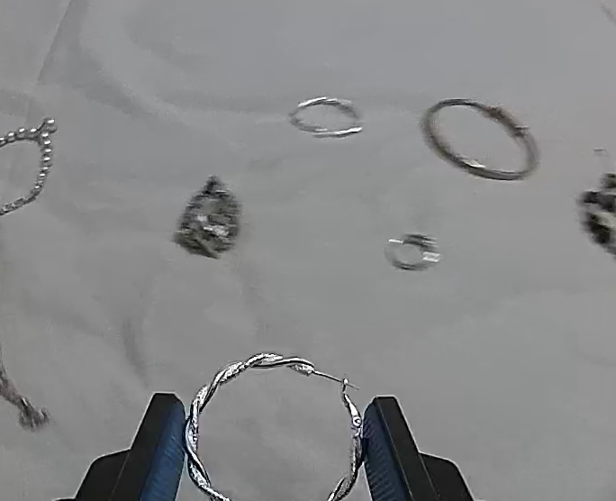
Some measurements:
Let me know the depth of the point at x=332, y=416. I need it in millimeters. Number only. 197
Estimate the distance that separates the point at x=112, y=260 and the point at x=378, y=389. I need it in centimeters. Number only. 12.2
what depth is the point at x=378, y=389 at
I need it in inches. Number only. 8.2
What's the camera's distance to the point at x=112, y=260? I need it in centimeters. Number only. 22.6
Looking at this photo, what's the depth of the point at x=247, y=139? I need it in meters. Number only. 0.287
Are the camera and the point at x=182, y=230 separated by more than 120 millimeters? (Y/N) Y
